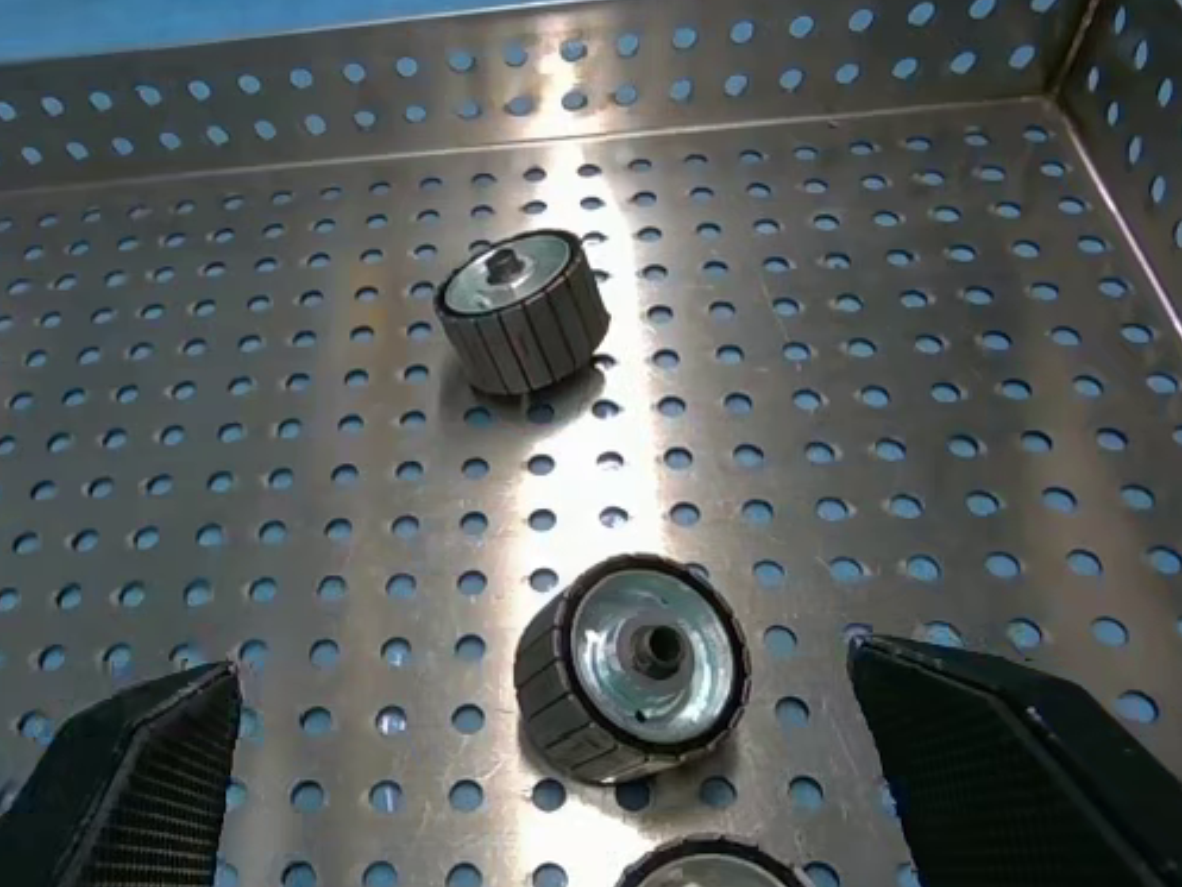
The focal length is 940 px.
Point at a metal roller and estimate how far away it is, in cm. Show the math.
Location: (519, 310)
Edges: (452, 342), (595, 284)
Apparent size = sqrt((595 - 452)^2 + (342 - 284)^2) = 154 px
True size: about 3.5 cm
Distance from the camera = focal length * true size / apparent size = 940 * 3.5 / 154 = 21.4 cm
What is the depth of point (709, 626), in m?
0.16
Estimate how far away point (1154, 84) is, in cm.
22.1
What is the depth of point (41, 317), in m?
0.26
